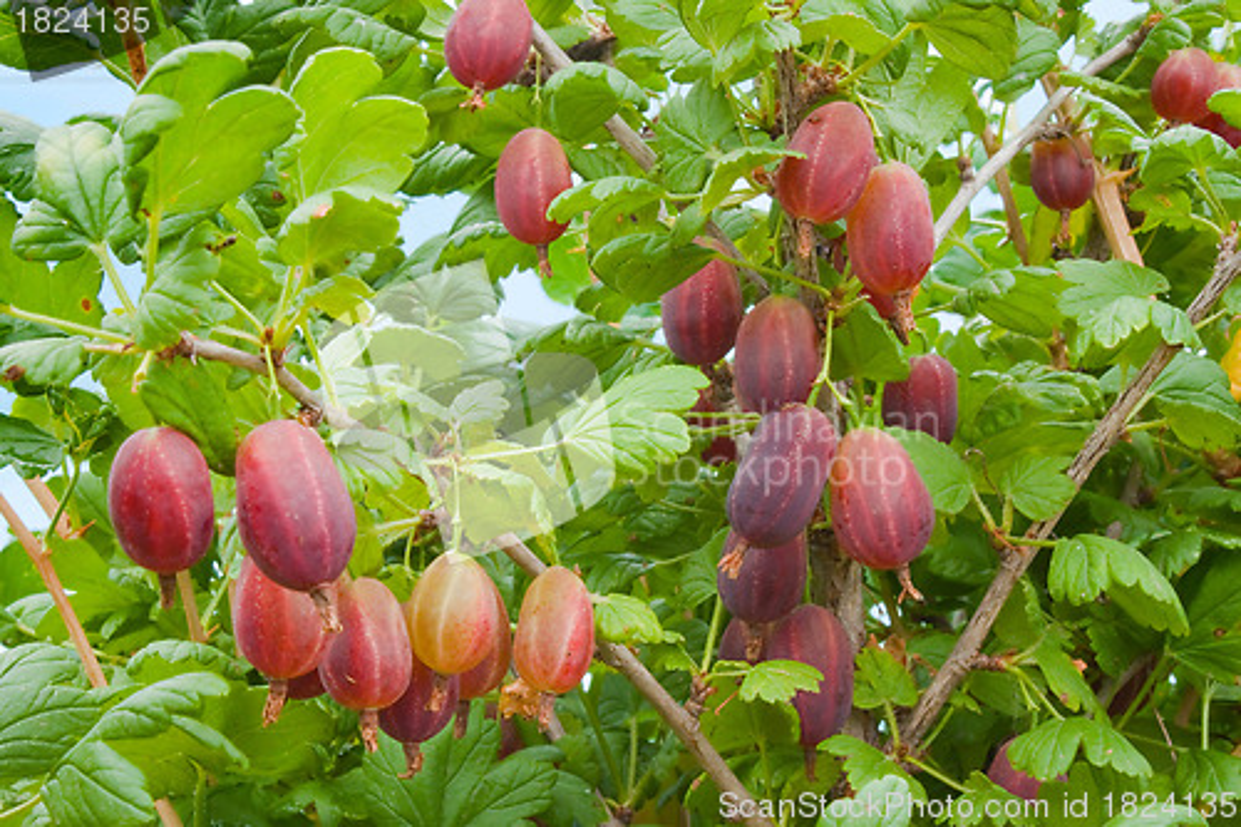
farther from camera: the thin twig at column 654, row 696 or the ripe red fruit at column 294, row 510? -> the thin twig
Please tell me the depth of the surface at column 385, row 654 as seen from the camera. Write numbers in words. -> thirty-two centimetres
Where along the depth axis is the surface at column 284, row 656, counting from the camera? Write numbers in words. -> thirty-one centimetres
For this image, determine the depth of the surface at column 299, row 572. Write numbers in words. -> thirty centimetres
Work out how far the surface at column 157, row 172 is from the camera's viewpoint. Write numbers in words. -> thirty centimetres
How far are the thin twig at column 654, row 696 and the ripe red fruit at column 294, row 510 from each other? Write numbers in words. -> nine centimetres
